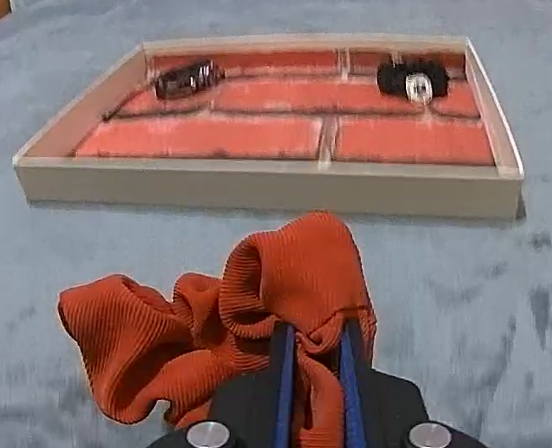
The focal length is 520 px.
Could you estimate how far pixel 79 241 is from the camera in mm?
308

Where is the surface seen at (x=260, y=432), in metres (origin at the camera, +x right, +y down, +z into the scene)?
(-0.003, 0.032, 0.077)

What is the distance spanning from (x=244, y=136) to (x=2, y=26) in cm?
79.2

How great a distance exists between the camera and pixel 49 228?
1.058 ft

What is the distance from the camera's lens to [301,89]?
46.0 centimetres

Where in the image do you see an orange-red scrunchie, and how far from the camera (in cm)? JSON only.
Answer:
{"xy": [175, 337], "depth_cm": 12.1}

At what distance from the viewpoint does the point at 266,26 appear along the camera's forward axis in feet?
2.089

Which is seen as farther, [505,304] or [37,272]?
[37,272]

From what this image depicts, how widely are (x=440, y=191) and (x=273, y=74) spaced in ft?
0.872

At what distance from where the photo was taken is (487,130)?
365 mm

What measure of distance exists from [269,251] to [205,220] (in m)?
0.193

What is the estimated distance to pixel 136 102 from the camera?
47.1cm

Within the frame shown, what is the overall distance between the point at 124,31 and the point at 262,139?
0.439 metres

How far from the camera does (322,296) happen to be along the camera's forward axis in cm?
12.0

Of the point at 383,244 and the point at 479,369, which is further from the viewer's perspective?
the point at 383,244

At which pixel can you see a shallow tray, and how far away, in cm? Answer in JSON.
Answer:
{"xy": [268, 186], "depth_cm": 30.0}

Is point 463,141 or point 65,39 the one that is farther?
point 65,39

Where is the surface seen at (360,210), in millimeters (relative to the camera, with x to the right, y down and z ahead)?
(49, -8, 299)

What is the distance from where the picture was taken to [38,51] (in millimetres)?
694
